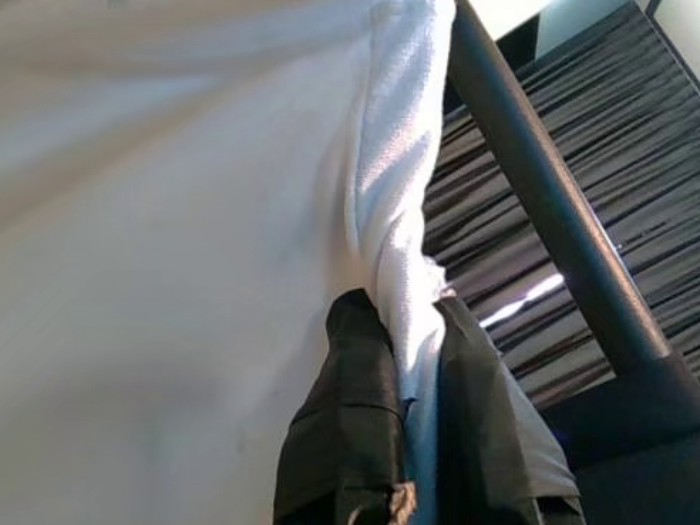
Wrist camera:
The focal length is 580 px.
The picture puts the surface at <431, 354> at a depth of 79 mm.
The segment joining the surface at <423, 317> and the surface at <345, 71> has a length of 61 mm.
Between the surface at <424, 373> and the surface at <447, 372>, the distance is 4 mm.
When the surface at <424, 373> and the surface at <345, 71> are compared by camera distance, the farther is the surface at <345, 71>.
